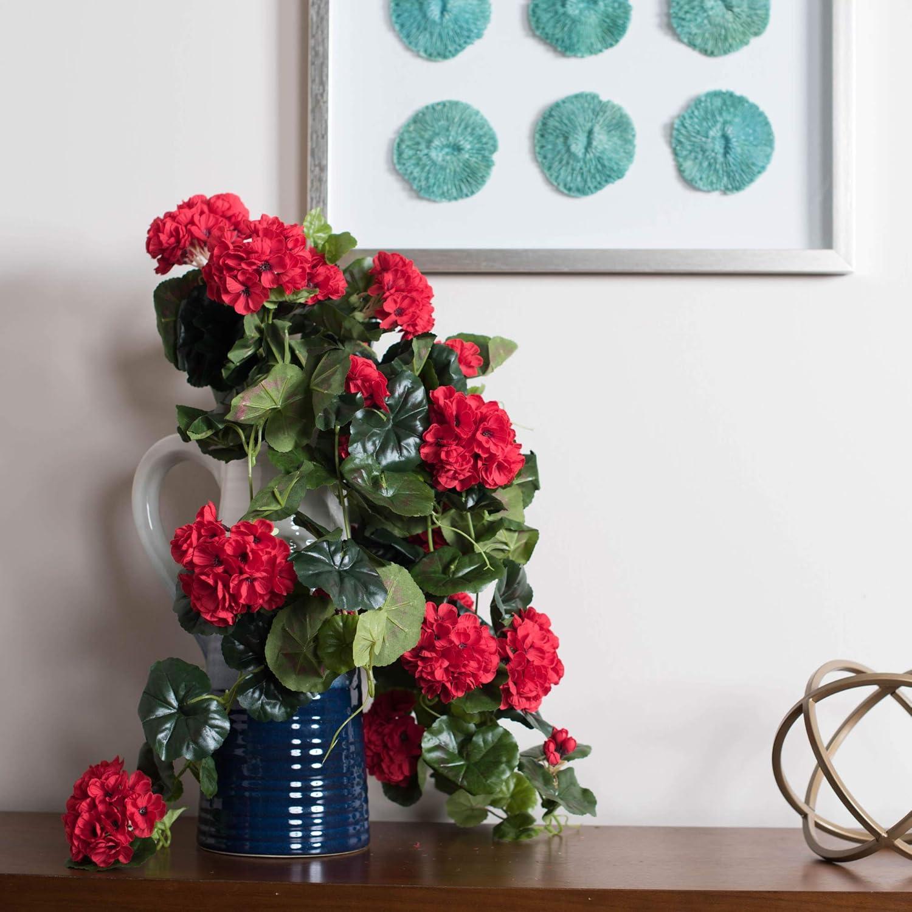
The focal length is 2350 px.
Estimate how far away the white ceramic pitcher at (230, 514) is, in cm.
192.0
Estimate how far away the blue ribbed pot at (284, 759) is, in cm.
185.3
